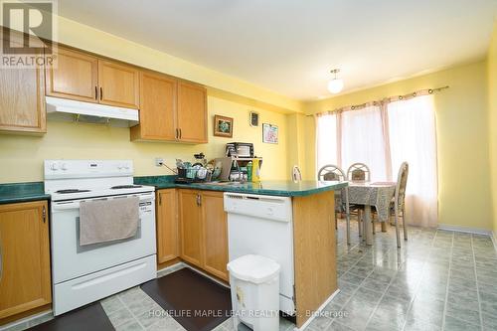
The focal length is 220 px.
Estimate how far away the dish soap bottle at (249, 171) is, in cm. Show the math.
Endpoints: (249, 160), (249, 182)
Physical size ≈ 26.9 cm
Size in pixels = 182 − 160 = 22 px
Depth = focal length × physical size ÷ size in pixels = 220 × 26.9 ÷ 22 = 269.0 cm
